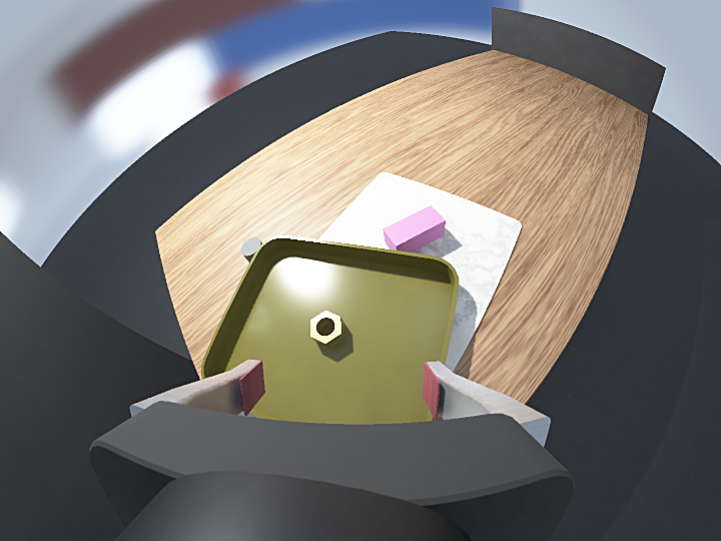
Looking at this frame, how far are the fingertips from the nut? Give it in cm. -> The gap is 22.2 centimetres.
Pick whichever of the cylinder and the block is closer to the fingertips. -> The block, it's closer.
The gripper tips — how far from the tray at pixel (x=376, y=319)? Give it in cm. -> 22.0 centimetres away.
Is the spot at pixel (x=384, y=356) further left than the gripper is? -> No
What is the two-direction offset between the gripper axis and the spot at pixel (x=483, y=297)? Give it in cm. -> The move is 16.9 centimetres to the right and 2.2 centimetres up.
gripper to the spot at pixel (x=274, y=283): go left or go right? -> left
